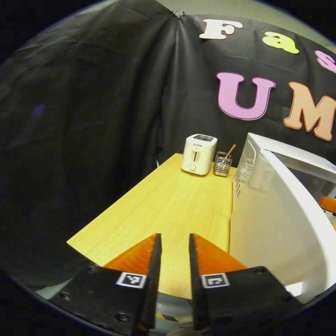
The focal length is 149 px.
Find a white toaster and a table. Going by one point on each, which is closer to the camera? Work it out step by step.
White toaster: at (199, 154), depth ~ 59.5 cm
Table: at (168, 200), depth ~ 45.0 cm
Compare the depths: 45.0 < 59.5
Closer: table
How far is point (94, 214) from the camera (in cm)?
55.2
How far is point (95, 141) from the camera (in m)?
0.481
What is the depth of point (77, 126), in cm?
38.8
